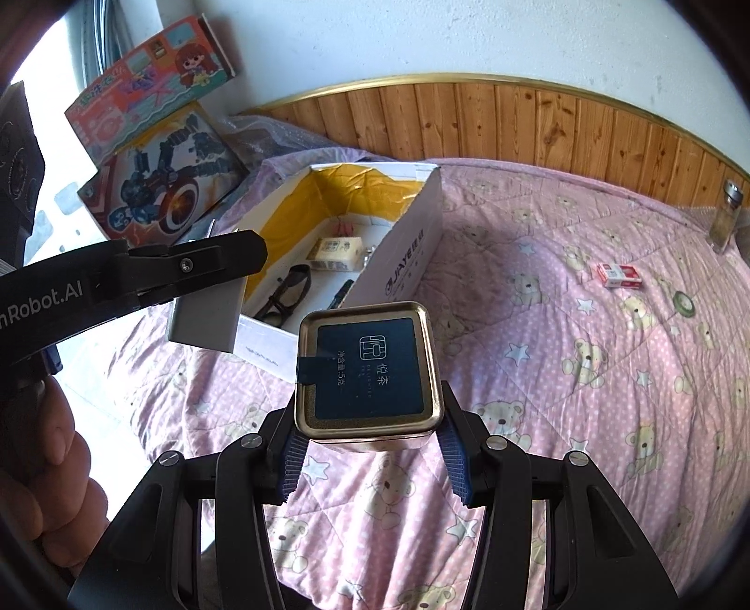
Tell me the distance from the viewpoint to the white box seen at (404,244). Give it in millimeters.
Along the camera's viewing axis, the white box seen at (404,244) is 290 mm out.

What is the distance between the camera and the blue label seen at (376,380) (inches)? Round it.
The blue label seen at (376,380) sits 4 in from the camera.

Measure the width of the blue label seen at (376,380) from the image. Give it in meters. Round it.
The real width of the blue label seen at (376,380) is roughly 0.03 m.

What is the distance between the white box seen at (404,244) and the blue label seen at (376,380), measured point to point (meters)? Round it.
Taking depth into account, the white box seen at (404,244) and the blue label seen at (376,380) are 0.22 m apart.

